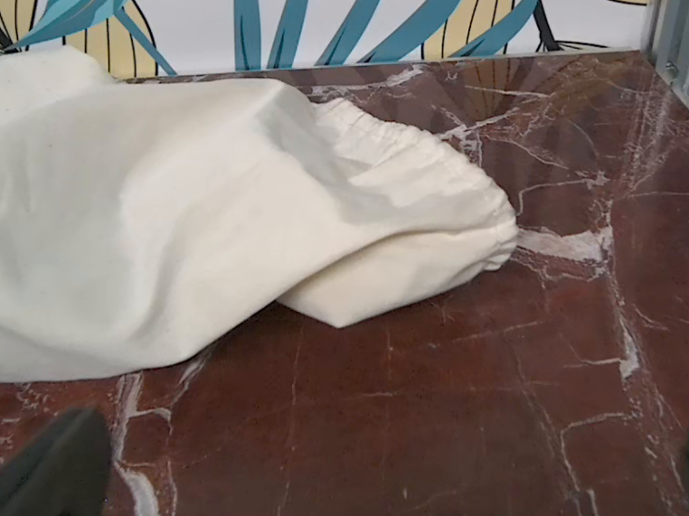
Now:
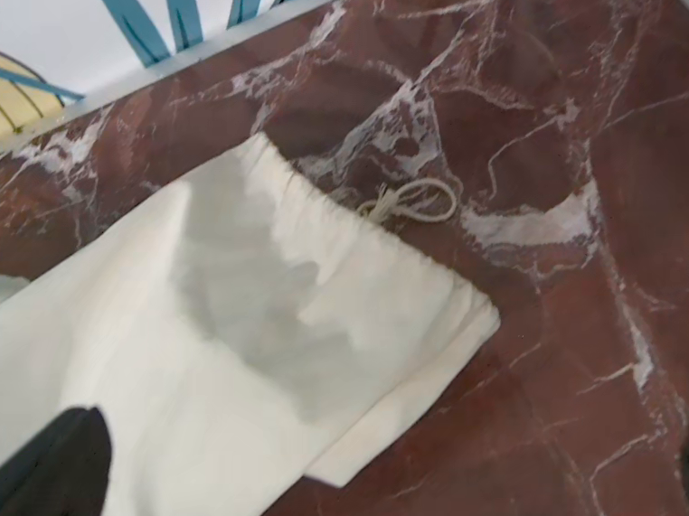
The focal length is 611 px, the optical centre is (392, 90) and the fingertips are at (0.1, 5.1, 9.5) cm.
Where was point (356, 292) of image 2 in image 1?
[403, 174]
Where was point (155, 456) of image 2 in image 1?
[195, 229]
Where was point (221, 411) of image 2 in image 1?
[269, 203]
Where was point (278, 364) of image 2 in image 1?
[329, 184]
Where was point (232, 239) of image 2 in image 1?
[303, 132]
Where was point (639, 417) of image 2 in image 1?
[619, 398]
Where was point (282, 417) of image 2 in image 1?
[324, 212]
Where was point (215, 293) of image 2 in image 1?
[287, 140]
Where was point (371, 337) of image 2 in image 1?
[408, 200]
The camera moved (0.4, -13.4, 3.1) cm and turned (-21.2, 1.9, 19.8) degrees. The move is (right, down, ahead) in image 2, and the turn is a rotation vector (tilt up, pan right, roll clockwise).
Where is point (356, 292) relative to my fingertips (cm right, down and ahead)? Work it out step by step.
Match in image 1: (403, 174)
Lens distortion: small
Without the rotation = (403, 174) rotated by (21.2, -1.9, -19.8) degrees = (372, -56)
Shift in y = -56 - 292 = -348 px
Pixels from centre = -56 - 90 = -146 px
Depth = (focal length * move down - pixels from centre * move ahead) / shift = (611 * (-13.4) - (-146) * 3.1) / (-348) = (-8187.4 - (-452.6)) / (-348) = -7734.8 / (-348) = 22.2 cm
Right of the camera ~ -1.3 cm
Down from the camera ~ 6.8 cm
From the fingertips = (right, down, depth) - fingertips = (-1.3, 6.8, 22.2) - (0.1, 5.1, 9.5) = (-1.4, 1.7, 12.7) cm
Would the fingertips close on that exact spot? no
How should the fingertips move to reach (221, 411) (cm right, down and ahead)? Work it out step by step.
Match in image 1: (269, 203)
Lens distortion: small
Without the rotation = (269, 203) rotated by (21.2, -1.9, -19.8) degrees = (256, 18)
Shift in y = 18 - 411 = -393 px
Pixels from centre = 18 - 90 = -72 px
Depth = (focal length * move down - pixels from centre * move ahead) / shift = (611 * (-13.4) - (-72) * 3.1) / (-393) = (-8187.4 - (-223.2)) / (-393) = -7964.2 / (-393) = 20.3 cm
Right of the camera ~ -5.7 cm
Down from the camera ~ 10.0 cm
From the fingertips = (right, down, depth) - fingertips = (-5.7, 10.0, 20.3) - (0.1, 5.1, 9.5) = (-5.8, 4.9, 10.8) cm
Would the fingertips close on that exact spot? no
